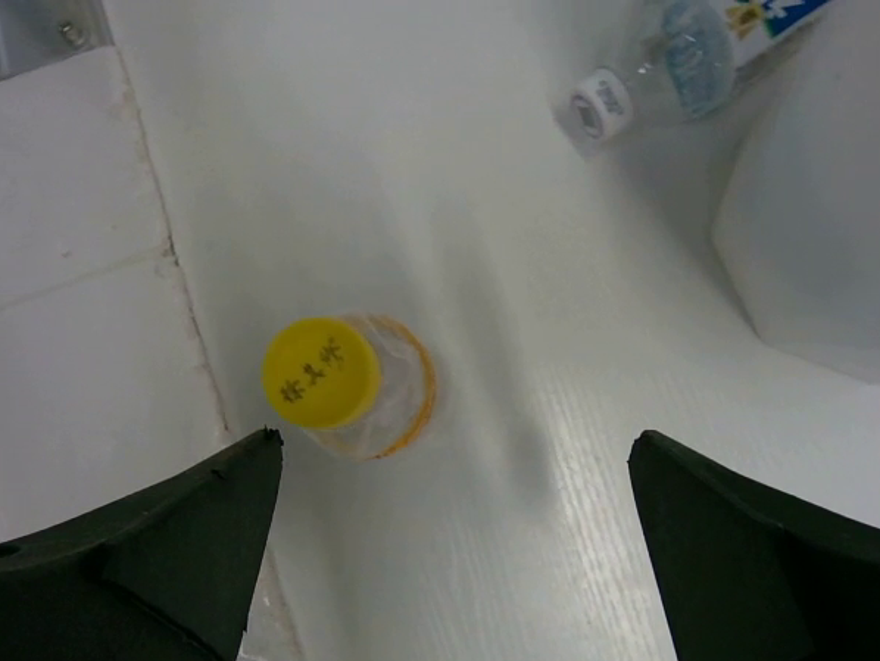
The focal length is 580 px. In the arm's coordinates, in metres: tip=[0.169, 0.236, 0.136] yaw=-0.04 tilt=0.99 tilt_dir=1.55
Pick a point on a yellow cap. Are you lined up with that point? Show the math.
Yellow cap: at (323, 376)
Going straight down, the gripper lands at: (467, 441)
Gap right in the image ~ -0.037 m
Gap up in the image ~ 0.019 m
Image right, in the arm's axes = (cos(yaw), sin(yaw)) = (cos(-0.04), sin(-0.04)) = (0.999, -0.040)
Image up, in the arm's axes = (-sin(yaw), cos(yaw)) = (0.040, 0.999)
Move = gap right * image right + gap up * image up = -0.037 * (0.999, -0.040) + 0.019 * (0.040, 0.999) = (-0.036, 0.020) m
New position = tip + move = (0.169, 0.236) + (-0.036, 0.020) = (0.133, 0.256) m
Distance to move = sqrt((-0.036)**2 + 0.020**2) = 0.041 m
Lined up (within 0.02 m)? 0.041 >= 0.02, so no
